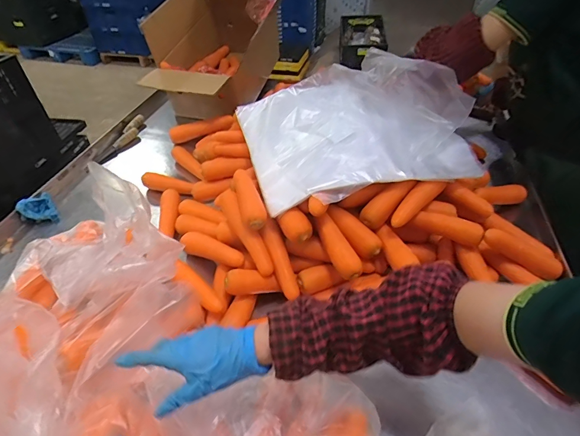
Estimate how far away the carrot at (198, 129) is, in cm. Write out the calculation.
Edge pixels: (170, 138), (234, 117)
Real span ≈ 19.3 cm
Apparent span = sqrt((234 - 170)^2 + (138 - 117)^2) = 67 px
Focal length ≈ 380 px
Distance = focal length * real span / apparent span = 380 * 19.3 / 67 = 109.5 cm
